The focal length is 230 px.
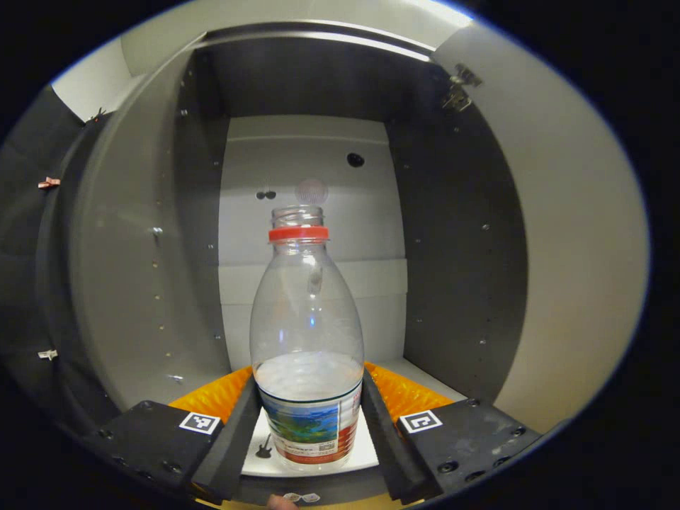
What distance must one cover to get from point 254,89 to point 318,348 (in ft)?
1.524

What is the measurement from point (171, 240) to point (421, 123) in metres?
0.443

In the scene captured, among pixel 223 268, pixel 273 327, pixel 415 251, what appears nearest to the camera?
pixel 273 327

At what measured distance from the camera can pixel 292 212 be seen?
0.106m

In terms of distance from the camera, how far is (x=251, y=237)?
376mm

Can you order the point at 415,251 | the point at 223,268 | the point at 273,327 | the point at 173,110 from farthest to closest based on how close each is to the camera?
the point at 415,251
the point at 223,268
the point at 173,110
the point at 273,327

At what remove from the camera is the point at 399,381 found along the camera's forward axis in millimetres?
110

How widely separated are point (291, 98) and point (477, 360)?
23.43 inches

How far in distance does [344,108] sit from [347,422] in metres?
0.568

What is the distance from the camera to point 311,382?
8.9 cm

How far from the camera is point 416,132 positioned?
14.15 inches

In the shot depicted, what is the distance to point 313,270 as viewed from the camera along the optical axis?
0.342 feet

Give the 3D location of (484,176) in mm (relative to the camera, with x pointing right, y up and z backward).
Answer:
(186, 110, -229)

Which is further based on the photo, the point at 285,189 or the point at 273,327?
the point at 285,189

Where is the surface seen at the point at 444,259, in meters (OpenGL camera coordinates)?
(0.165, -0.008, -0.330)

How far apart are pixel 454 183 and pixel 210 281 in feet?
1.337

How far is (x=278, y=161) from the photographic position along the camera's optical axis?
0.398 meters

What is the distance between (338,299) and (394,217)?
391 mm

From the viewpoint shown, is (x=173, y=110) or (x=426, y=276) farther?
(x=426, y=276)

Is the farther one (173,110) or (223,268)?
(223,268)

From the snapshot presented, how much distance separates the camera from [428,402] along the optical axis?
0.083 m

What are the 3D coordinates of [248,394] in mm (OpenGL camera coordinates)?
(-46, -85, -93)

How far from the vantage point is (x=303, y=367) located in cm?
9.1
